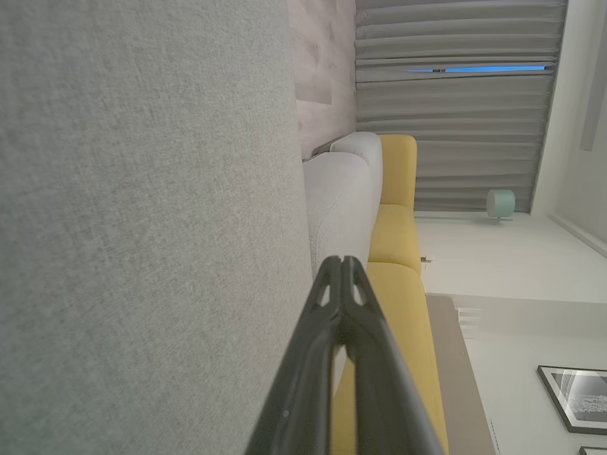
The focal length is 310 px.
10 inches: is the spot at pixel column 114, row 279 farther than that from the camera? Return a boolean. False
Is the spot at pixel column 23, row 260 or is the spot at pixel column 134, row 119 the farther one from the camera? spot at pixel column 134, row 119
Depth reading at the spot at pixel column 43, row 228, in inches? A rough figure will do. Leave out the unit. 5
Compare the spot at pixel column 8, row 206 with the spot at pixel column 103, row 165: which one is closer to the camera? spot at pixel column 8, row 206
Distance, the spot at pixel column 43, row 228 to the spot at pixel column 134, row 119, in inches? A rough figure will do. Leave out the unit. 3
